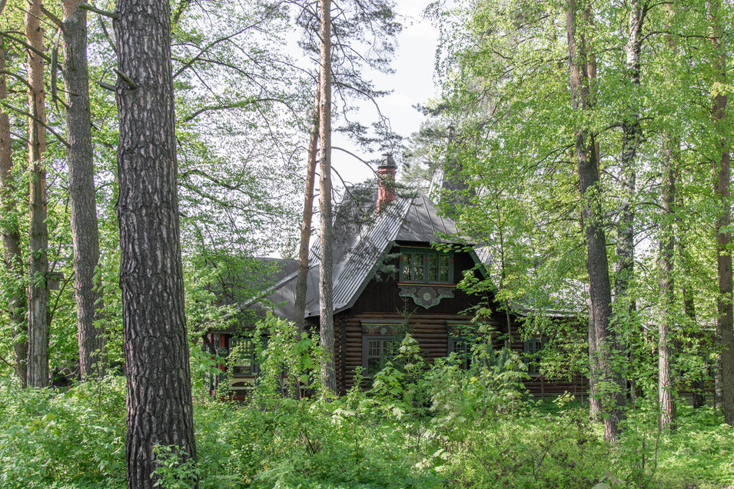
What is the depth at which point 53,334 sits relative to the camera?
13538mm

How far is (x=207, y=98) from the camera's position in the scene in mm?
15403

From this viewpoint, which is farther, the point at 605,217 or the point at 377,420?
the point at 605,217

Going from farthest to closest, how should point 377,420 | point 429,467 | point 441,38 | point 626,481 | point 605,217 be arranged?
point 441,38, point 605,217, point 377,420, point 429,467, point 626,481

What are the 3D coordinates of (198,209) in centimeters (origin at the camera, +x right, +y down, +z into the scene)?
(-437, -90, 1495)

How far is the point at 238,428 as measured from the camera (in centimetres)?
615

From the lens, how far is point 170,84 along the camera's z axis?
5.74 meters

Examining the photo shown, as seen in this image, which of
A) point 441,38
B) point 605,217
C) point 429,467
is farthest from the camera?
point 441,38

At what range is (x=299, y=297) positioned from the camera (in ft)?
50.5

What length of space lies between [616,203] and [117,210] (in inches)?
363

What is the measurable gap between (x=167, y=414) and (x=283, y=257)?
11.6m

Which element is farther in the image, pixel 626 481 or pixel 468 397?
pixel 468 397

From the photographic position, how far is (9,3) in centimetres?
1352

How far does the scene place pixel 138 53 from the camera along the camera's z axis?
18.2 ft

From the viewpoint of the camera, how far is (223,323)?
34.7ft

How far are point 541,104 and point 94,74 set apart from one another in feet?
35.8

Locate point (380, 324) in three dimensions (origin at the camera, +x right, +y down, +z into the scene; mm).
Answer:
(437, 2636, 18298)

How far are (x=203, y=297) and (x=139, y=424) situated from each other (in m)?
5.02

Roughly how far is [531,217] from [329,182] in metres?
5.26

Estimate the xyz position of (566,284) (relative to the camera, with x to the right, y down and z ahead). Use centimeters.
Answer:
(508, 103, 1400)

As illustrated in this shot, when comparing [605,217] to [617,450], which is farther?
[605,217]

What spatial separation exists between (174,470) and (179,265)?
1.87 m

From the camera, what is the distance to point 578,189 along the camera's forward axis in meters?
13.8
